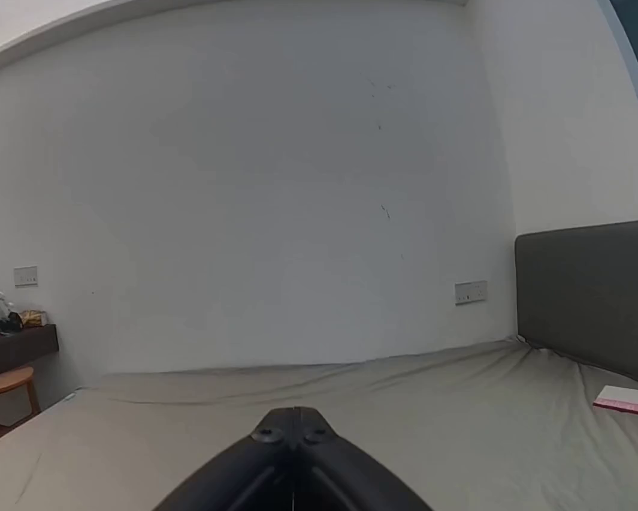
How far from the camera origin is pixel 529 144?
133.6 cm

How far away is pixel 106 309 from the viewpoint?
1.343m

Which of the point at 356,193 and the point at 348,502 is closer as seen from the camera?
the point at 348,502

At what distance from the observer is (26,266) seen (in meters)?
1.298

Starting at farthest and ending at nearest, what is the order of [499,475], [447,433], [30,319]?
1. [30,319]
2. [447,433]
3. [499,475]

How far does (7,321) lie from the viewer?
3.427 feet

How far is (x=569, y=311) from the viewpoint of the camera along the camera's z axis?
43.54 inches

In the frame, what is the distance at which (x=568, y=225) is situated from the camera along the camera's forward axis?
3.818ft

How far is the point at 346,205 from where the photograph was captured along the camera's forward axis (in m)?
1.448

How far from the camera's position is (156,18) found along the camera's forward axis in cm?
138.6

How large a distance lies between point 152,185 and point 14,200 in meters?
0.859

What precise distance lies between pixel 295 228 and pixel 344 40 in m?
0.978

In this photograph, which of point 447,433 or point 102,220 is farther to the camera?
point 102,220

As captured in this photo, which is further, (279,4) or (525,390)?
(279,4)

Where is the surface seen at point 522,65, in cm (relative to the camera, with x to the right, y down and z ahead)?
(95.9, -88.2, 125.2)

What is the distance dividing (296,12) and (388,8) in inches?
19.53

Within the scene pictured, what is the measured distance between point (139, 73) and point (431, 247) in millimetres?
1634

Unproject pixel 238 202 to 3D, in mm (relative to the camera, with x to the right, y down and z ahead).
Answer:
(-340, -227, 1408)

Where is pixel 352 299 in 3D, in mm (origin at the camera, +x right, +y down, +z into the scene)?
(144, 187, 1440)

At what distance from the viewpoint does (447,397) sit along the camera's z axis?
3.198ft

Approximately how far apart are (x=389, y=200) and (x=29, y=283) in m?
1.814

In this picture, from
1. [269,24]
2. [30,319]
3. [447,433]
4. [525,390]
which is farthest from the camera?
[269,24]

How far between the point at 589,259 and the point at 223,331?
4.869 ft
